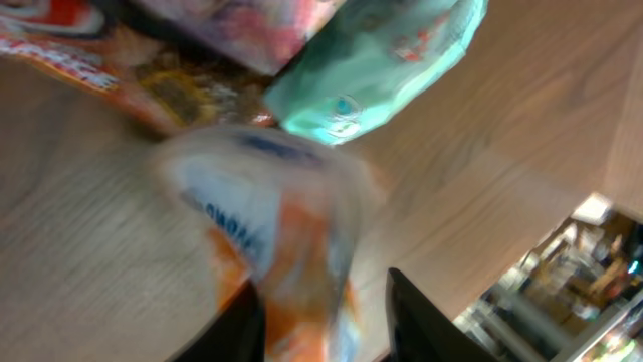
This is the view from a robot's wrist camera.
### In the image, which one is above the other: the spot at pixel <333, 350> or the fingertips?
The fingertips appear above the spot at pixel <333, 350> in the image.

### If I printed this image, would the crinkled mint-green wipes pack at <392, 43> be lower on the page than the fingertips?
No.

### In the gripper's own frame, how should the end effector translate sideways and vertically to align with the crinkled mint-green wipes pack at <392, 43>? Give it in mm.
Move the gripper 27 mm to the right and 67 mm up.

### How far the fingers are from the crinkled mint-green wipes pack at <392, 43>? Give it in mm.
About 92 mm straight-line.

